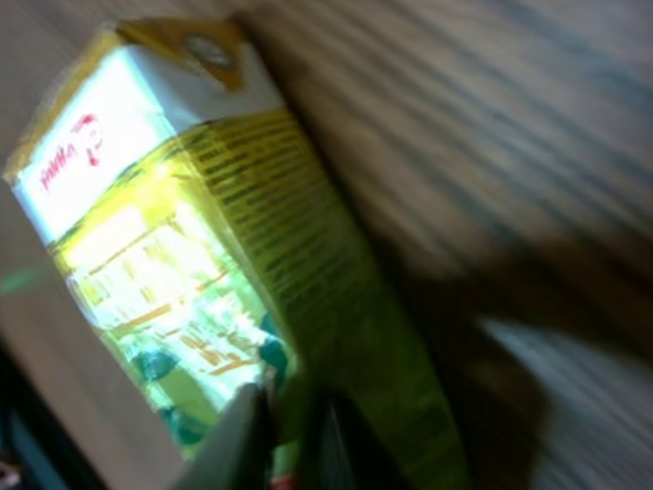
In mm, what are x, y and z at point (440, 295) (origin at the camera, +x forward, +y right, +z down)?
(107, 24, 11)

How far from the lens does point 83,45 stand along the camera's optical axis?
0.498 ft

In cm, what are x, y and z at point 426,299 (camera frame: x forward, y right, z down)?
(11.0, 2.1, 1.2)

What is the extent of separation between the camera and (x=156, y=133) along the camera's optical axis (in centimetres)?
8.4

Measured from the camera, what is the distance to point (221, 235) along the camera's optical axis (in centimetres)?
8.4

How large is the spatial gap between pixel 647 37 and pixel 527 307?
4.9cm

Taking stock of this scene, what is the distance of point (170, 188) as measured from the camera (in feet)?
0.281

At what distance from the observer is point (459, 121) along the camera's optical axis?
3.56 inches

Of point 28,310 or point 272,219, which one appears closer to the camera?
point 272,219

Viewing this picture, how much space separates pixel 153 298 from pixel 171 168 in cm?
3.1

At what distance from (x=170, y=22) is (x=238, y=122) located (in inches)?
0.92

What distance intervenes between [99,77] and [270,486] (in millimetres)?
79

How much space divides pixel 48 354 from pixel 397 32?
0.296 m

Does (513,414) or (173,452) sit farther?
(173,452)

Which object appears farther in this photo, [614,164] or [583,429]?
[583,429]

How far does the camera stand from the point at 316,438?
0.280ft

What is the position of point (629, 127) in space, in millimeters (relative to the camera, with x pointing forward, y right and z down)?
(76, 45, -18)

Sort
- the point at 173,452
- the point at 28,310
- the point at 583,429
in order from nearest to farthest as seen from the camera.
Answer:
the point at 583,429 → the point at 173,452 → the point at 28,310

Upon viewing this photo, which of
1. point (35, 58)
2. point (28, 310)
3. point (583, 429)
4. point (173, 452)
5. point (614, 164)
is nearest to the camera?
point (614, 164)

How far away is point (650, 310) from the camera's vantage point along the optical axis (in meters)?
0.084

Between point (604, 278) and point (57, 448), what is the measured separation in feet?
1.148

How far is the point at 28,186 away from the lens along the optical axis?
11.7 centimetres

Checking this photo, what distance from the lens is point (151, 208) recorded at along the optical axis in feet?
0.296
